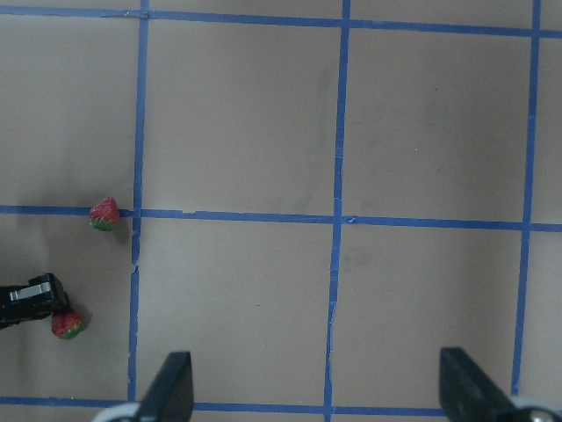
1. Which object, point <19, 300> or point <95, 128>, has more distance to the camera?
point <95, 128>
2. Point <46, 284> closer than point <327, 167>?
Yes
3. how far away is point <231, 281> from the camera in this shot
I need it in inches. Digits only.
19.7
